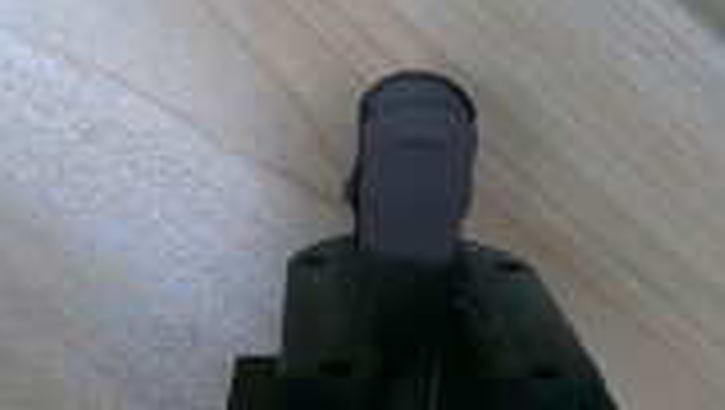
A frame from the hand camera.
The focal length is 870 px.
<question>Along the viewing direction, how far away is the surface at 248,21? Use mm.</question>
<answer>113 mm.</answer>
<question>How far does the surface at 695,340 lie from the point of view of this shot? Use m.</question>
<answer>0.120 m.</answer>
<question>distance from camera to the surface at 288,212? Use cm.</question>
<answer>11.8 cm.</answer>
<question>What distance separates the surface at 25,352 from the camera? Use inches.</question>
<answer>4.8 in.</answer>
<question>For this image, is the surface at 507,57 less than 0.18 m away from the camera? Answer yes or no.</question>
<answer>Yes.</answer>
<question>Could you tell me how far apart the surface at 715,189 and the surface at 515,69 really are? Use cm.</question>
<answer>3.1 cm.</answer>
